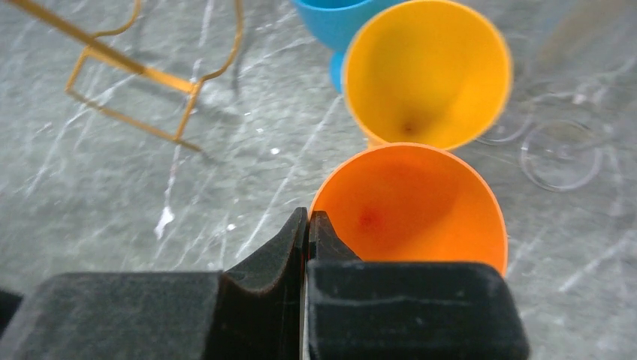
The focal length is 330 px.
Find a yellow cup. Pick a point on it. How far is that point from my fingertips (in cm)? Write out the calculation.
Where the fingertips would meet: pixel (311, 219), depth ≈ 14.9 cm
Yellow cup: pixel (427, 69), depth ≈ 22.4 cm
Ahead = object depth − fingertip depth = 22.4 − 14.9 = 7.5 cm
Right of the fingertips ≈ 7.7 cm
Down from the fingertips ≈ -9.4 cm
Total distance = √(ahead² + right² + down²) = √(7.5² + 7.7² + (-9.4)²) = 14.3 cm
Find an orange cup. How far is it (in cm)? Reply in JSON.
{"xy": [432, 230], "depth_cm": 17.0}
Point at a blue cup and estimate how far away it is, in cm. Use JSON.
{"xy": [335, 18], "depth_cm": 18.8}
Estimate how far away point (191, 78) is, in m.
0.378
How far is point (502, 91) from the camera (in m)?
0.161
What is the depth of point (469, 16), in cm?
16.8
